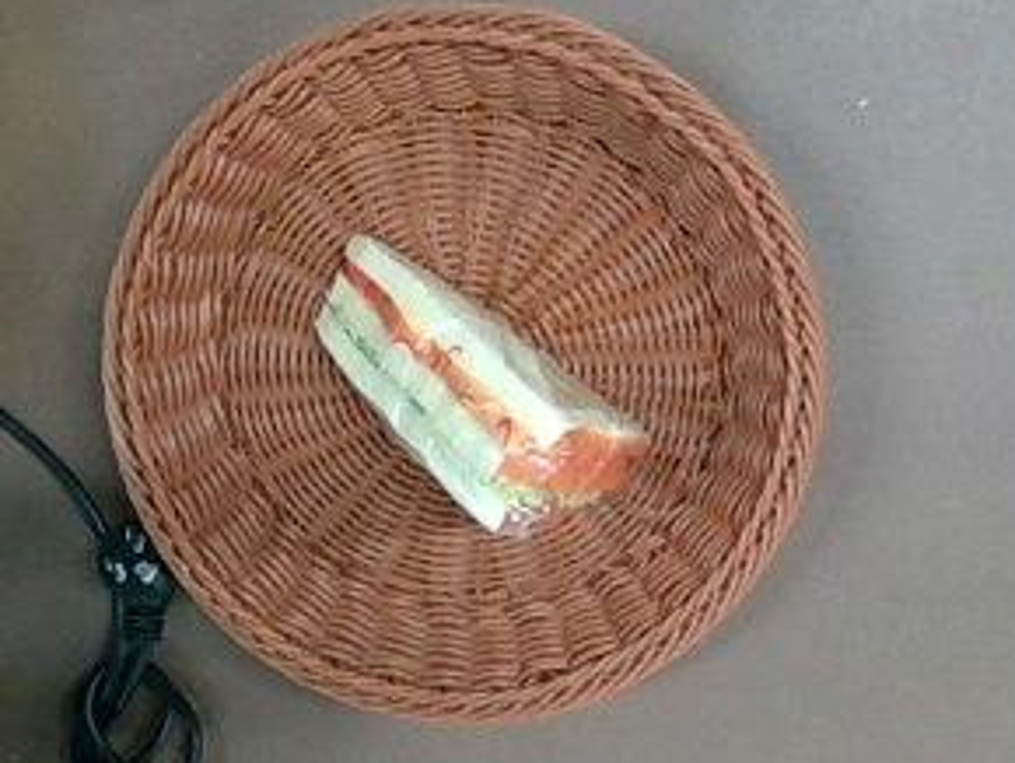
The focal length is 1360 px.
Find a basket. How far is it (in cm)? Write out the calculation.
Location: (264, 453)
Edge pixels: (106, 364), (820, 364)
Size in pixels = 820 - 106 = 714 px
Actual size ~ 28.9 cm
Distance = focal length * actual size / size in pixels = 1360 * 28.9 / 714 = 55.0 cm
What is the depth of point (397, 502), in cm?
60.2
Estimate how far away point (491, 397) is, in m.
0.495
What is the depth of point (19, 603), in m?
0.630
